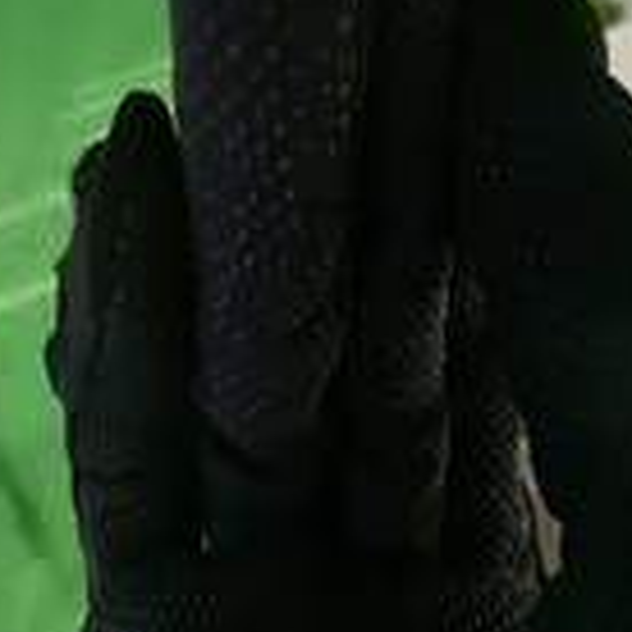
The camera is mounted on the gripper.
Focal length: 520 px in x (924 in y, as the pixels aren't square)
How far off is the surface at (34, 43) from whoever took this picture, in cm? 102.8 centimeters
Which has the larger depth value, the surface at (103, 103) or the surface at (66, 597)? The surface at (66, 597)
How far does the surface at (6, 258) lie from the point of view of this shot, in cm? 111.7 centimeters
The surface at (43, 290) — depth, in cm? 116.2 centimeters
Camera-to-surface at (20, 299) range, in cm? 114.8 centimeters
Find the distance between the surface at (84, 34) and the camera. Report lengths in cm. 105.5 centimeters
